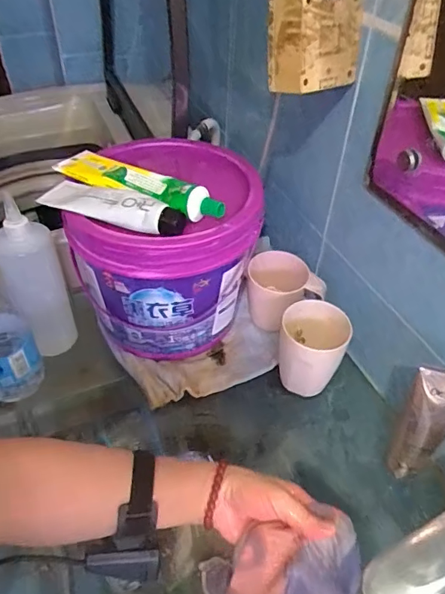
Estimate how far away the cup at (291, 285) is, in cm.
62.6
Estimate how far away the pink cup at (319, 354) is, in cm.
56.2
